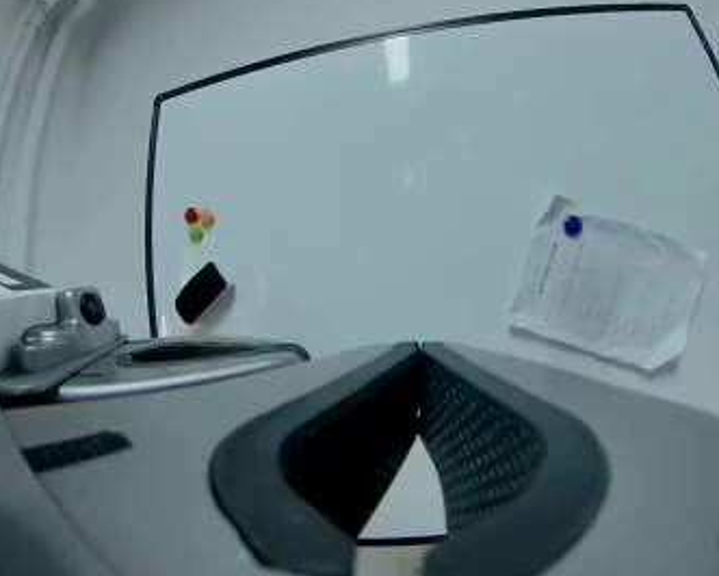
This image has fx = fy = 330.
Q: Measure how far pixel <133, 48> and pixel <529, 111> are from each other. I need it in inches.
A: Roughly 61.5 inches.
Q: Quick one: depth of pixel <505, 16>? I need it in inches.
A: Roughly 15.4 inches.
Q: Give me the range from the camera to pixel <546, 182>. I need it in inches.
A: Roughly 16.2 inches.
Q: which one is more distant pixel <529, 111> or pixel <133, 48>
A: Pixel <133, 48>.
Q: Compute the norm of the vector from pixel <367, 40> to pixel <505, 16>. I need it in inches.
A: Roughly 9.9 inches.
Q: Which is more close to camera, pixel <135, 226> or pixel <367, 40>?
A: Pixel <367, 40>.
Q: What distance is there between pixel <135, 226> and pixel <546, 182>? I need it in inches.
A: Roughly 29.7 inches.
